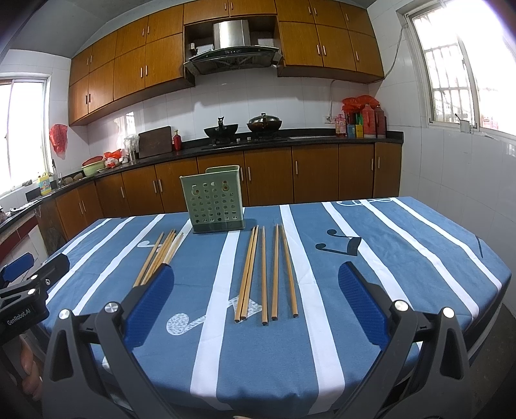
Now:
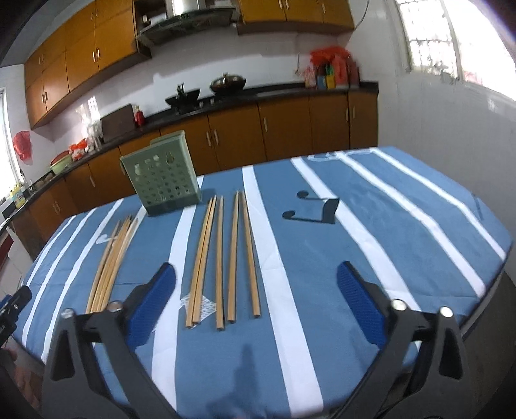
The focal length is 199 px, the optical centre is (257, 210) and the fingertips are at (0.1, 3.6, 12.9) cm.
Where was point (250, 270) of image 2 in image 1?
[290, 283]
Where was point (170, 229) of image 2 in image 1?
[216, 246]
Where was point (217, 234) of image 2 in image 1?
[261, 255]
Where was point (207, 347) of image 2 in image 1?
[252, 337]
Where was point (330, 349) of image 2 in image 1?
[351, 345]
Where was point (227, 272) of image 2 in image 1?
[270, 283]
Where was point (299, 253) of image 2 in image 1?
[328, 275]
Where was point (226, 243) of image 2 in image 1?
[269, 262]
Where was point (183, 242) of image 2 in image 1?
[230, 258]
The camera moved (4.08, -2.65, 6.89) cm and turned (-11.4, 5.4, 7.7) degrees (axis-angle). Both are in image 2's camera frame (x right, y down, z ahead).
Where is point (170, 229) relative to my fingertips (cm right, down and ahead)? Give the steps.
In image 1: (216, 246)
Lens distortion: too large to triangulate
Depth by eye: about 33.9 cm
Right of the camera: about -16.0 cm
Down from the camera: about 3.5 cm
Offset = (right, down, depth) - fingertips = (-16.0, 3.5, 33.9) - (0.1, 3.6, 12.9) = (-16.1, -0.1, 21.0) cm
Between the fingers? no
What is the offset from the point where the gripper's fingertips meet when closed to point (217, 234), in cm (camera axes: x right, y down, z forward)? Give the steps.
In image 1: (261, 255)
Lens distortion: small
With the camera's turn undone = (261, 255) rotated by (11.4, -5.4, -7.7) degrees = (246, 215)
Shift in x = 246 - 217 = 29 px
Pixels from centre = 246 - 257 = -11 px
Depth = (focal length * move right - pixels from centre * move ahead) / shift = (199 * 4.08 - (-11) * 6.89) / 29 = (811.92 - (-75.79)) / 29 = 887.71 / 29 = 30.6 cm
Right of the camera = (x - centre x) * depth / focal length = (217 - 257) * 30.6 / 199 = -6.2 cm
Down from the camera = (y - centre y) * depth / focal length = (234 - 210) * 30.6 / 199 = 3.7 cm
Offset = (right, down, depth) - fingertips = (-6.2, 3.7, 30.6) - (0.1, 3.6, 12.9) = (-6.3, 0.1, 17.7) cm
Between the fingers? no
